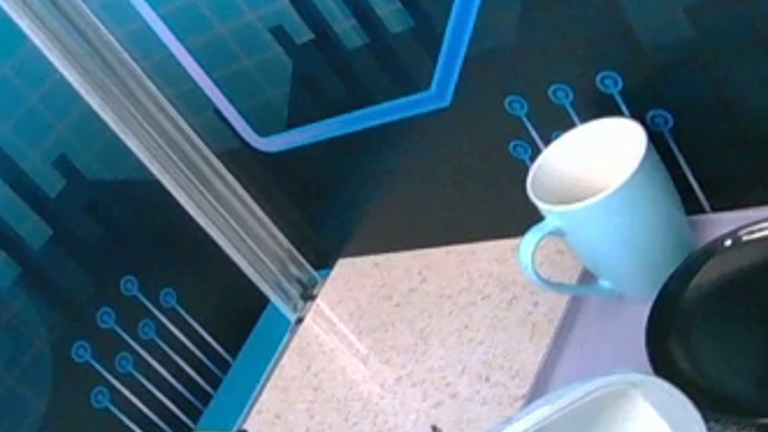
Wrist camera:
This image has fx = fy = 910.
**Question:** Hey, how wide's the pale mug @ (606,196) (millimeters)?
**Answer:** 95

